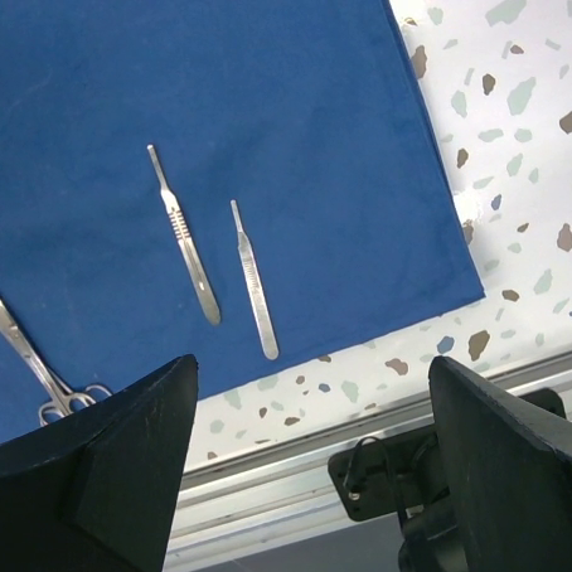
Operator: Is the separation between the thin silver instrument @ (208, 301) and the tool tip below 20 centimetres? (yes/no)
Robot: No
